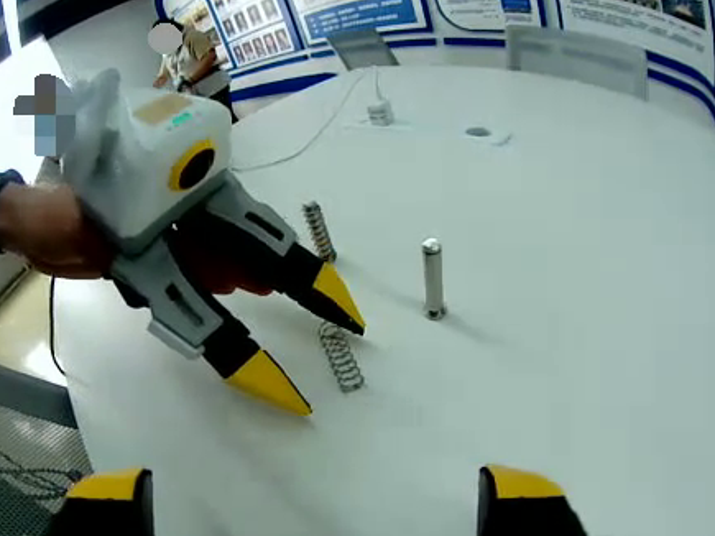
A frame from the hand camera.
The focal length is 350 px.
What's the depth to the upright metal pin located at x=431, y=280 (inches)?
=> 8.4
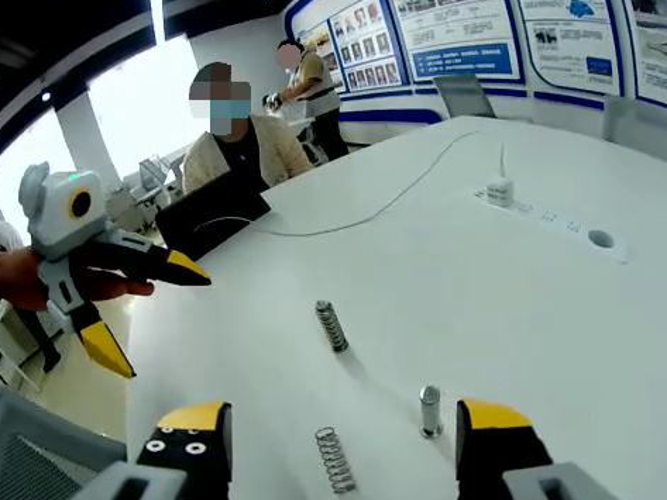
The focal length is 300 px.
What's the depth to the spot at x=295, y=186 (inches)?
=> 28.0
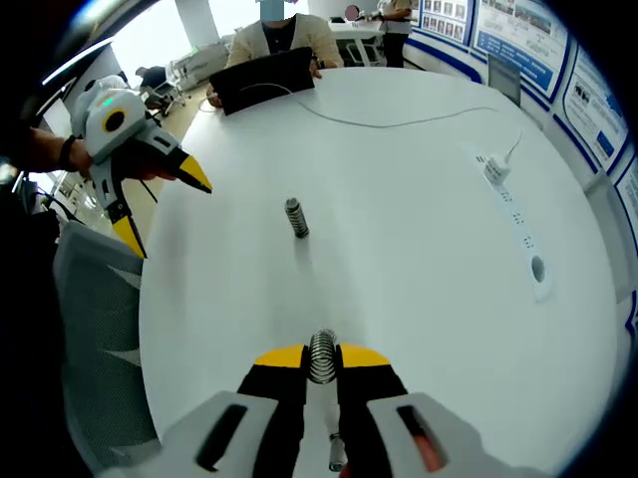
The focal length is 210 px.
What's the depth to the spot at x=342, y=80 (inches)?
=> 16.7
